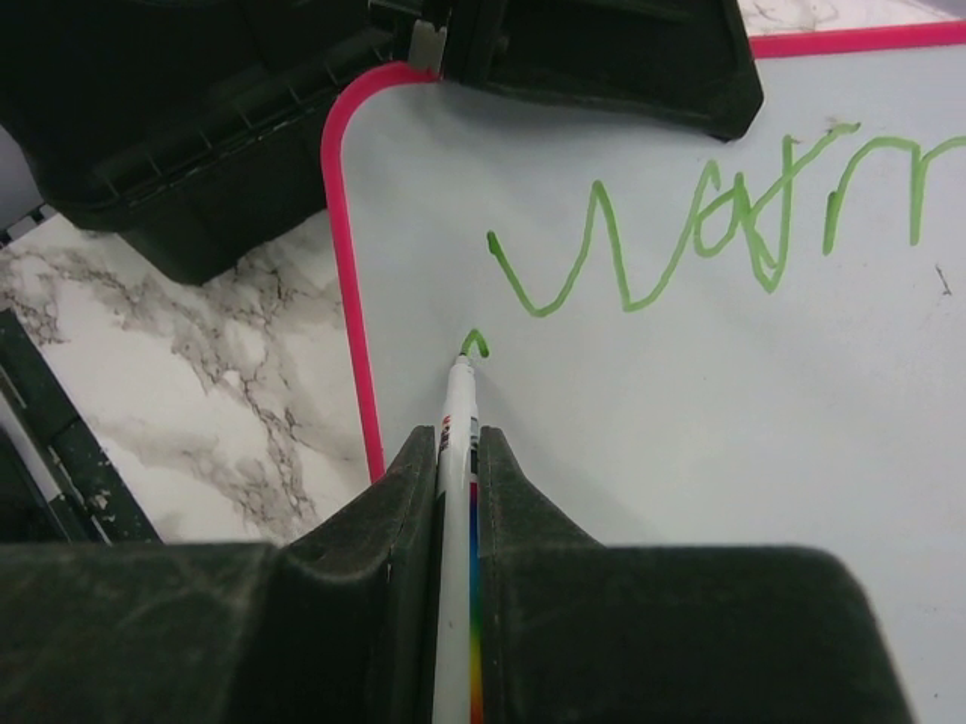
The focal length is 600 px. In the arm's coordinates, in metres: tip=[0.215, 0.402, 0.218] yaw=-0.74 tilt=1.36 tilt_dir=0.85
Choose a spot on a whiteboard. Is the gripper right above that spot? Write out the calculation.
Whiteboard: at (752, 388)
Going straight down, the gripper lands at: (462, 443)
Gap right in the picture ≈ 0.088 m
Gap up in the picture ≈ 0.028 m
Picture right, in the arm's axes = (cos(yaw), sin(yaw)) = (cos(-0.74), sin(-0.74)) = (0.738, -0.674)
Picture up, in the arm's axes = (-sin(yaw), cos(yaw)) = (0.674, 0.738)
Move = gap right · picture right + gap up · picture up = 0.088 · (0.738, -0.674) + 0.028 · (0.674, 0.738) = (0.084, -0.039) m
Target = tip + move = (0.215, 0.402) + (0.084, -0.039) = (0.299, 0.363) m
Length of the move = √(0.084² + (-0.039)²) = 0.093 m
Lined up (within 0.02 m)? 0.093 ≥ 0.02, so no
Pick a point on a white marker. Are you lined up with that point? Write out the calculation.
White marker: at (450, 685)
Going straight down, the gripper lands at: (462, 443)
Gap right in the picture ≈ 0.003 m
Gap up in the picture ≈ -0.054 m
Picture right, in the arm's axes = (cos(yaw), sin(yaw)) = (cos(-0.74), sin(-0.74)) = (0.738, -0.674)
Picture up, in the arm's axes = (-sin(yaw), cos(yaw)) = (0.674, 0.738)
Move = gap right · picture right + gap up · picture up = 0.003 · (0.738, -0.674) + (-0.054) · (0.674, 0.738) = (-0.034, -0.042) m
Target = tip + move = (0.215, 0.402) + (-0.034, -0.042) = (0.181, 0.360) m
Length of the move = √((-0.034)² + (-0.042)²) = 0.054 m
Lined up (within 0.02 m)? 0.054 ≥ 0.02, so no
